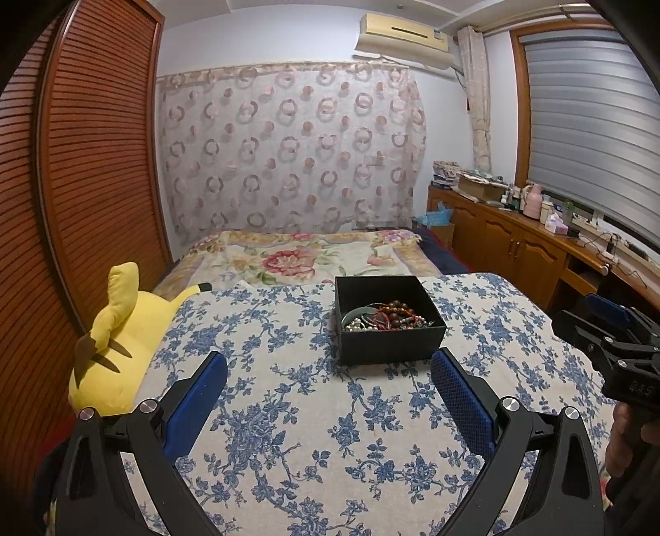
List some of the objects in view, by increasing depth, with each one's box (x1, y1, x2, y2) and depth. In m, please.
floral blanket: [136, 274, 612, 536]; 0.212 m
black box: [335, 276, 446, 365]; 0.390 m
wooden cabinet: [513, 232, 566, 309]; 1.097 m
floral blanket: [154, 230, 440, 299]; 1.172 m
pink thermos: [523, 184, 543, 220]; 1.248 m
wooden cabinet: [480, 214, 519, 282]; 1.411 m
cardboard box: [458, 175, 508, 202]; 1.526 m
cardboard box: [430, 224, 455, 251]; 1.878 m
patterned curtain: [159, 62, 426, 246]; 1.890 m
blue plastic bag: [414, 202, 453, 227]; 1.897 m

